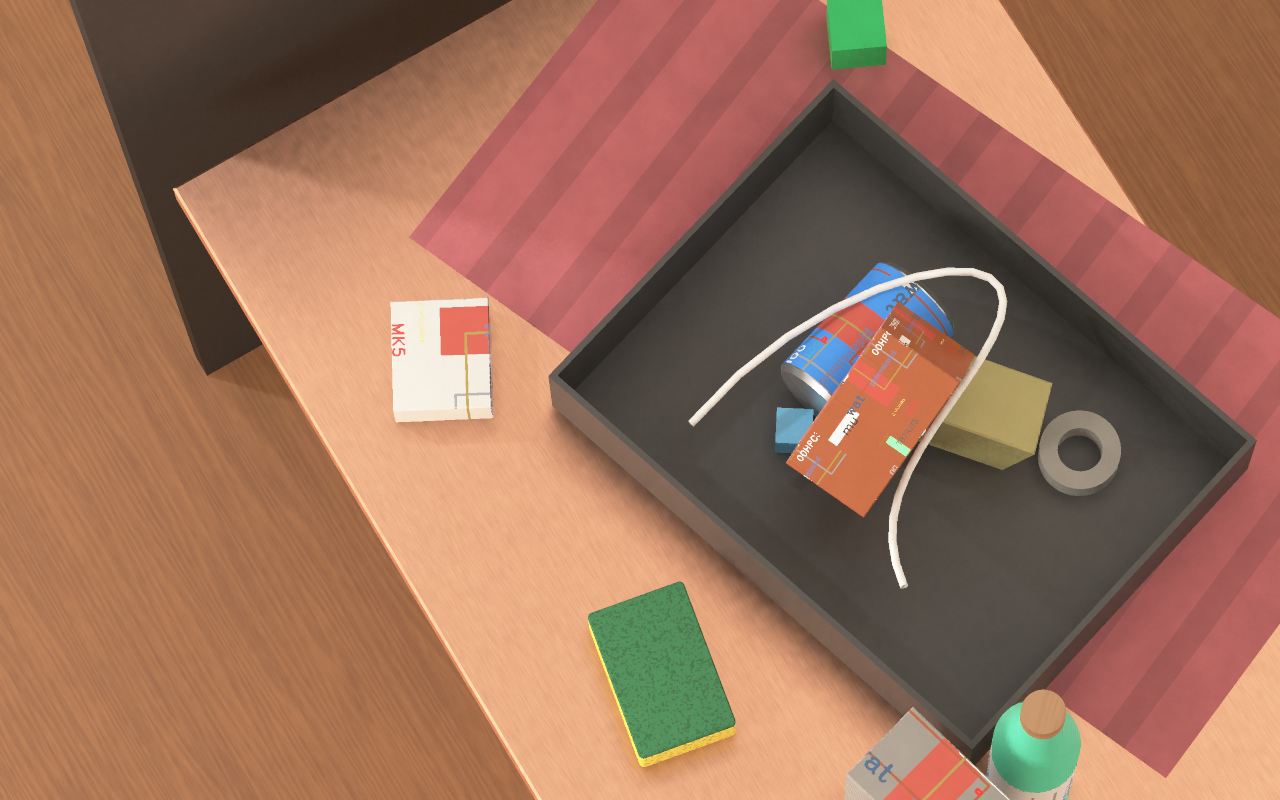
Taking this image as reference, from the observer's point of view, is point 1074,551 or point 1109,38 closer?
point 1074,551

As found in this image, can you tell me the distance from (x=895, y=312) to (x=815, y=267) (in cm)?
16.7

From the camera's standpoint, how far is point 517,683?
378.7 cm

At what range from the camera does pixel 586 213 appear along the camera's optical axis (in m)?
3.883

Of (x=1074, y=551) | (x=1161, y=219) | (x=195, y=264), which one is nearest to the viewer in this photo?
(x=1074, y=551)

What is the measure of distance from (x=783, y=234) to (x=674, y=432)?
16.9 centimetres

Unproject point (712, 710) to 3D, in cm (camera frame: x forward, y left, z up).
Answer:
(374.3, -5.1, -21.8)

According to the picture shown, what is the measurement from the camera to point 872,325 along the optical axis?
12.382 ft

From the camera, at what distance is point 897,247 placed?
3.867 meters

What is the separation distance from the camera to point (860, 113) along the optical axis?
12.557 feet

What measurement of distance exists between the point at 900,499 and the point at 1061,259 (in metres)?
0.260

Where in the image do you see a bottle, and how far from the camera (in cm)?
(1035, 749), 357.7 cm

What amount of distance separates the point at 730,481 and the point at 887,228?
0.726 feet

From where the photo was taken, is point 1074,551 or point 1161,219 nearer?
point 1074,551

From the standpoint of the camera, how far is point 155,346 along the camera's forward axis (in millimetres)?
4544

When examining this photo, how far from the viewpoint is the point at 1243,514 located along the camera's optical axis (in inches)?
149.95

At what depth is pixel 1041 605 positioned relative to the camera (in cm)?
379.0

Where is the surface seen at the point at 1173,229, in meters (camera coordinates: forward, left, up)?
(4.553, -0.455, 0.145)
